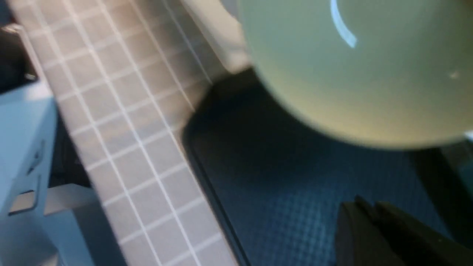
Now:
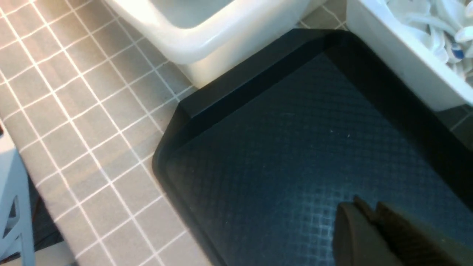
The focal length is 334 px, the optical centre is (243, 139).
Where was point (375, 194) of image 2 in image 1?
[368, 192]
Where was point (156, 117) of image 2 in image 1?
[187, 92]
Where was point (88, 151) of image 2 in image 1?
[122, 112]
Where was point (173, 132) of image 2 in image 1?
[205, 109]
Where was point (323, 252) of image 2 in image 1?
[316, 234]
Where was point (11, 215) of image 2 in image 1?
[35, 156]
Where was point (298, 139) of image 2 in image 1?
[311, 134]
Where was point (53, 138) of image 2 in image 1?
[91, 94]
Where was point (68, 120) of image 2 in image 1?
[106, 81]
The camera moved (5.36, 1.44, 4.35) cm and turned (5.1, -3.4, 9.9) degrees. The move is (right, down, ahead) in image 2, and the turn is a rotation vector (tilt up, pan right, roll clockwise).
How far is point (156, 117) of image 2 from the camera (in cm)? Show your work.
Match in image 1: (187, 92)
Lens distortion: small
Without the rotation = (187, 92) rotated by (-5.1, 3.4, -9.9) degrees = (203, 131)
Parallax in x = 203 - 156 = 47 px
Pixels from centre = 203 - 243 = -40 px
Depth = (focal length × move right - pixels from centre × move ahead) / parallax = (334 × 5.36 - (-40) × 4.35) / 47 = (1790.24 - (-174)) / 47 = 1964.24 / 47 = 41.8 cm
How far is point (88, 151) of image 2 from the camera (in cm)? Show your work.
Match in image 1: (122, 112)
Lens distortion: small
Without the rotation = (122, 112) rotated by (-5.1, 3.4, -9.9) degrees = (144, 161)
Parallax in x = 144 - 88 = 56 px
Pixels from centre = 144 - 243 = -99 px
Depth = (focal length × move right - pixels from centre × move ahead) / parallax = (334 × 5.36 - (-99) × 4.35) / 56 = (1790.24 - (-430.65)) / 56 = 2220.89 / 56 = 39.7 cm
